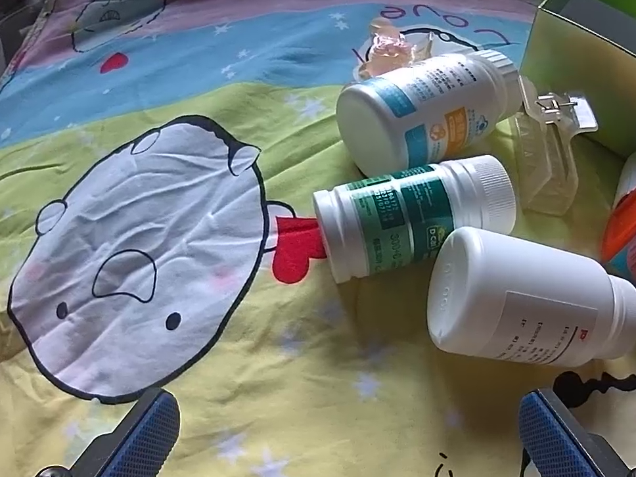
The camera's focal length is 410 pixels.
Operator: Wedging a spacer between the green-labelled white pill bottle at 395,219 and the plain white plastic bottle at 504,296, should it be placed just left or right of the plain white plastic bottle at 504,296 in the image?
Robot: left
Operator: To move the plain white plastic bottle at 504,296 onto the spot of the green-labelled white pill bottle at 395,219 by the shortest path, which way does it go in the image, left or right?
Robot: left
